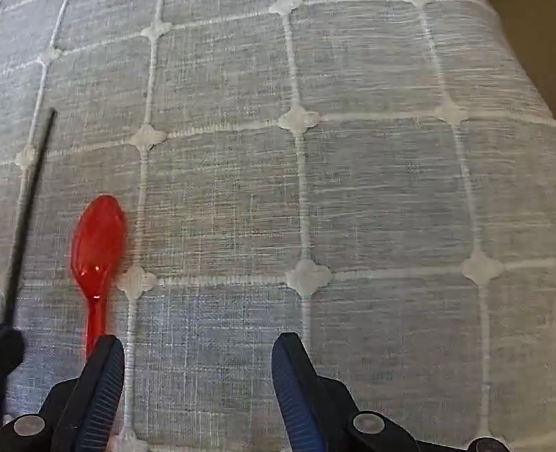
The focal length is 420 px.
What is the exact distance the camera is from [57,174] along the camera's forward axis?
0.626ft

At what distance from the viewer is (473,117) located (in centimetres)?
17.4

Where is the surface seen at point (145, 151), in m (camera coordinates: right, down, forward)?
(-0.061, -0.035, 0.188)

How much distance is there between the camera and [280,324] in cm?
15.9

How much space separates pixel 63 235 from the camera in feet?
0.593

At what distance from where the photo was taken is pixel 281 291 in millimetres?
163

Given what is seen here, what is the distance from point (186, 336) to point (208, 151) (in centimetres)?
8.1

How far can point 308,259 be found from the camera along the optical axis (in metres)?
0.165

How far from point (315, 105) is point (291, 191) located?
0.043m

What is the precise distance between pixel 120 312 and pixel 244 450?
7.8 centimetres

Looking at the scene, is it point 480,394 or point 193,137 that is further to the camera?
point 193,137

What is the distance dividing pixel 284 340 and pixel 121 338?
82mm

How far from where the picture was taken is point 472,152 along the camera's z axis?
169 mm

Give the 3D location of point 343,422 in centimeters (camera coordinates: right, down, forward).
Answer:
(1.5, 4.2, 8.3)

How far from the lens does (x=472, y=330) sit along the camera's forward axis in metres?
0.149

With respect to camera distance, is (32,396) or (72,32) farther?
(72,32)

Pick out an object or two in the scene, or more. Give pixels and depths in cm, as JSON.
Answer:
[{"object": "spoon", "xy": [99, 255], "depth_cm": 16.7}, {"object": "chopstick", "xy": [31, 202], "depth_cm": 18.8}]

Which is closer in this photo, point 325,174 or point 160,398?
point 160,398
